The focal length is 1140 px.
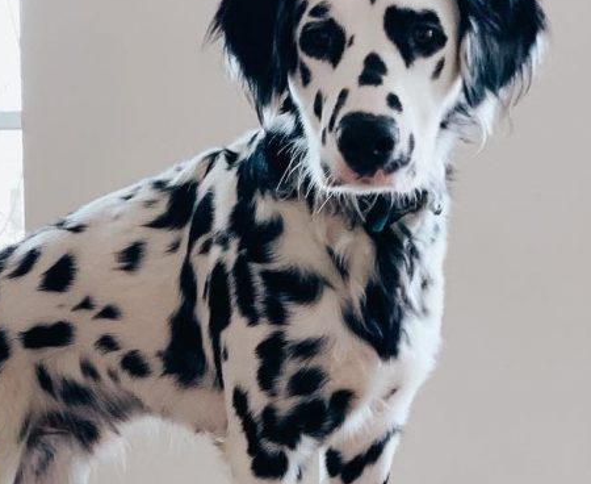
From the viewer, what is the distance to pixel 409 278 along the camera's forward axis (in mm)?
1094

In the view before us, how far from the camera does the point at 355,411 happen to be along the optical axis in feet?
3.57

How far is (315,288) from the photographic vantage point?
1064 mm

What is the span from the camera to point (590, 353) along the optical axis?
173 cm

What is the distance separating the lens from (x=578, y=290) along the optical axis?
173 cm

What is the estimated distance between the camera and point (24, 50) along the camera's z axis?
2.08 metres

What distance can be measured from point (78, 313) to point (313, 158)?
0.30m

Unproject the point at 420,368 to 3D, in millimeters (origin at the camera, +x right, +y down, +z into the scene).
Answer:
(123, 125, 1117)

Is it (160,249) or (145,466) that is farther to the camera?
(145,466)

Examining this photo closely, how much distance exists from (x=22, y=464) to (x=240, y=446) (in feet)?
1.02

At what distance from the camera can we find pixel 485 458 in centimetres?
179

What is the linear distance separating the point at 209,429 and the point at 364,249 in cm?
26

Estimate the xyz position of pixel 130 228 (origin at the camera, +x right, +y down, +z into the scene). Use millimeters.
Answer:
(-171, -14, 1176)

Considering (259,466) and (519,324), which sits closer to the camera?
(259,466)

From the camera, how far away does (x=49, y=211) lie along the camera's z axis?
2.08 m

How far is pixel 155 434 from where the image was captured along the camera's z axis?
130cm

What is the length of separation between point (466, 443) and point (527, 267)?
295 mm

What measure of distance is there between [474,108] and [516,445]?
0.81m

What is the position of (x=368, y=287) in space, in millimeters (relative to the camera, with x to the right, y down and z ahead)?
(68, 43, 1069)

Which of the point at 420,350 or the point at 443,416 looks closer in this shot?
the point at 420,350

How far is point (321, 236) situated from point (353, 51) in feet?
0.56
